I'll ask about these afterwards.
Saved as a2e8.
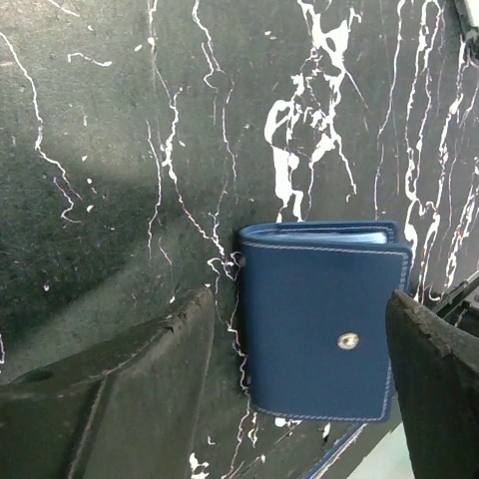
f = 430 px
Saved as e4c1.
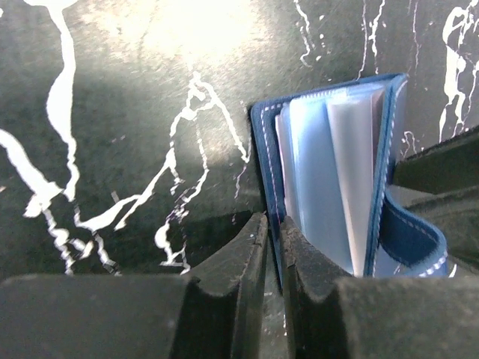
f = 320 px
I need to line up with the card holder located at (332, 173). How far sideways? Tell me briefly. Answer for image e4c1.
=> 2.8cm right.
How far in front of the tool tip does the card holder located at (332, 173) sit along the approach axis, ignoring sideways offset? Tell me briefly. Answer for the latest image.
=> 1.6cm along the approach axis.
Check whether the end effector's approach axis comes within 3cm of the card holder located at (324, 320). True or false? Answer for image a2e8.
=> false
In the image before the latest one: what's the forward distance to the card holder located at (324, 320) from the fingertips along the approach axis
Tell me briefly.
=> Approx. 2.2cm.
